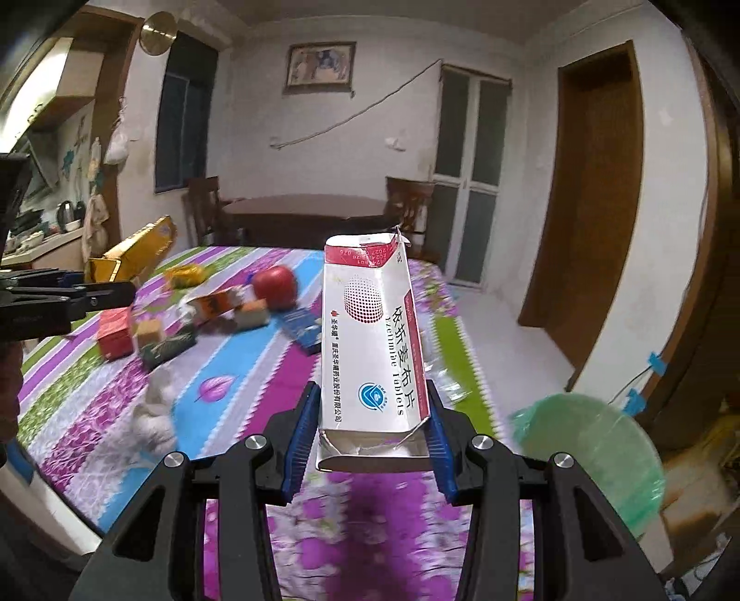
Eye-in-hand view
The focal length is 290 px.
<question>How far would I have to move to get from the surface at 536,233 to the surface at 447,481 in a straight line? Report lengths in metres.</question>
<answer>2.326 metres.</answer>
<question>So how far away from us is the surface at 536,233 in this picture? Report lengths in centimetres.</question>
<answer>188.5 centimetres.</answer>
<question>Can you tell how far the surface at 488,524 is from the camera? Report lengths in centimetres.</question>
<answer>4.6 centimetres.</answer>
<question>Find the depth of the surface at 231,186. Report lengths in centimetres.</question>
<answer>224.1 centimetres.</answer>
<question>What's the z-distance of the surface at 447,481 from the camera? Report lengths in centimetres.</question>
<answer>6.7 centimetres.</answer>
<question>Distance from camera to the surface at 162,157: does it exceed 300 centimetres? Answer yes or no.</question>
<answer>No.</answer>
